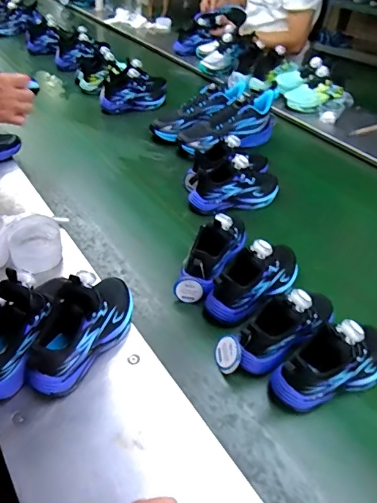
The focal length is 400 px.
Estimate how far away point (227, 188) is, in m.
0.843
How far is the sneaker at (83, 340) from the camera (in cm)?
57.2
